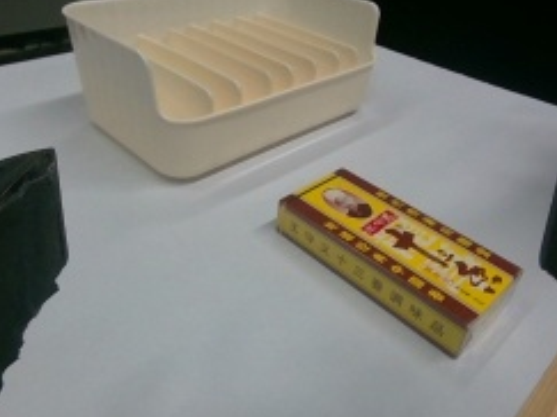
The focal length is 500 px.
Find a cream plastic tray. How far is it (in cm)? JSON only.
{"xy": [225, 65], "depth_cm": 37.7}
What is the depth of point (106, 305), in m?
0.244
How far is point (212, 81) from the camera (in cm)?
34.8
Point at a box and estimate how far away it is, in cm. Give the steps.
Location: (420, 266)
Edges: (310, 186), (491, 315)
Span in the image = √((491 - 310)² + (315 - 186)²) = 222 px
True span ≈ 11.8 cm
Distance from the camera = focal length × true span / span in the image = 500 × 11.8 / 222 = 26.6 cm
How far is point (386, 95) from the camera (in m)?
0.492
